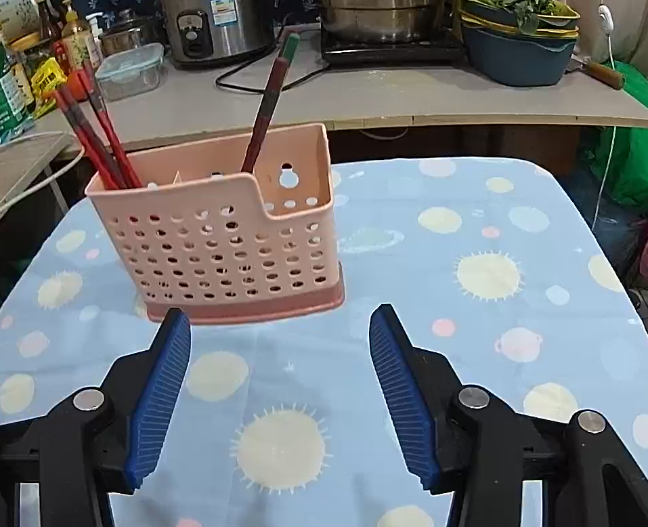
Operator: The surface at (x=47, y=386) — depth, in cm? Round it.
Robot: 32 cm.
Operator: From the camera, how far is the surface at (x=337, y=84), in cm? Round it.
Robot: 68 cm.
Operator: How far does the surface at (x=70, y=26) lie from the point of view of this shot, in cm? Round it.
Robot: 79 cm.
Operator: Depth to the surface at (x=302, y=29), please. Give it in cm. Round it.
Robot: 100 cm.
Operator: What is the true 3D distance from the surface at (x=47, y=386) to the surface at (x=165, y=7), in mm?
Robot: 785 mm.
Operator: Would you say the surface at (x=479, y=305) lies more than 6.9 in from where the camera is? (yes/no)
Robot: Yes.
